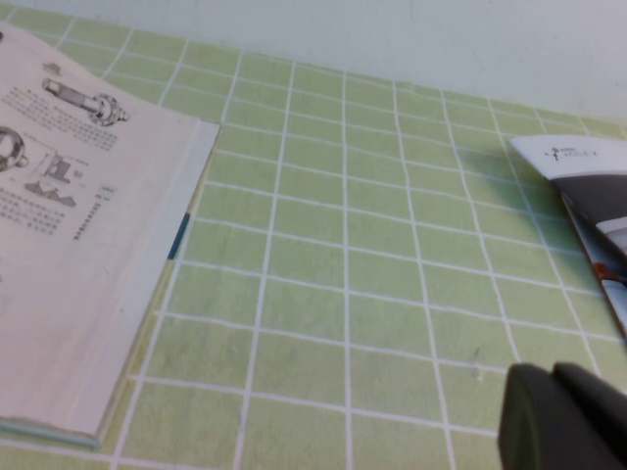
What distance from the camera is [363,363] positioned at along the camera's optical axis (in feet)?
1.169

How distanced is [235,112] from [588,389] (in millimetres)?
470

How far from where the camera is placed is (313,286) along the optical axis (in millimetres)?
393

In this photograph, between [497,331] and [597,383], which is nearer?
[597,383]

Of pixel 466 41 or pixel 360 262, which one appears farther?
pixel 466 41

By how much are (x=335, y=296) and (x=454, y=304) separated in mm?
86

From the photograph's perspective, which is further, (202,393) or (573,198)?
(573,198)

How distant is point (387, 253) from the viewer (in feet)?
1.432

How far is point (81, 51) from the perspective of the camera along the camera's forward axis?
0.548 meters

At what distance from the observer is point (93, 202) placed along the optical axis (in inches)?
15.54

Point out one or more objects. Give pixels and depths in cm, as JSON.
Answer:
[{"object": "book", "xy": [79, 246], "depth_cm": 36.4}, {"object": "glossy leaflet", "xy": [588, 187], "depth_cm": 50.9}]

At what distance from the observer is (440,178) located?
0.529 meters

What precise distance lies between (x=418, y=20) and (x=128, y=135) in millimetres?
329

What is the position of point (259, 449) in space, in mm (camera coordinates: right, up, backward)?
(-27, -102, -301)

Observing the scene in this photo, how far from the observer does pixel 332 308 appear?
383mm

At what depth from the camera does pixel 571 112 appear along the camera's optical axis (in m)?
0.698

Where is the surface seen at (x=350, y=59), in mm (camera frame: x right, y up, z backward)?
(41, 204, -643)

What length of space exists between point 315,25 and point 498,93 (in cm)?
22.2
